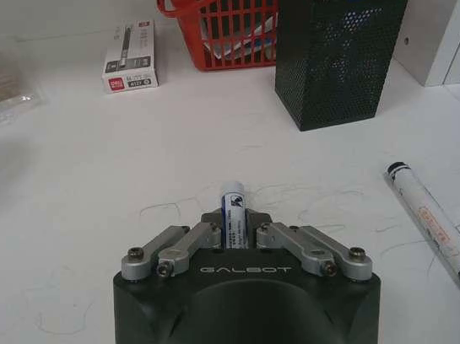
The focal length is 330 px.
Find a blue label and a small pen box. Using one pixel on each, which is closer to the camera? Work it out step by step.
Blue label: at (232, 199), depth ≈ 21.0 cm
Small pen box: at (130, 67), depth ≈ 36.2 cm
Compare the depths: 21.0 < 36.2
Answer: blue label
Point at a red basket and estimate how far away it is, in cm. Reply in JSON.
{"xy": [230, 7], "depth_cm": 32.1}
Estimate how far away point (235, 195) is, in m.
0.212
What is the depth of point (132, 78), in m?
0.361
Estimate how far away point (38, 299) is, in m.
0.198
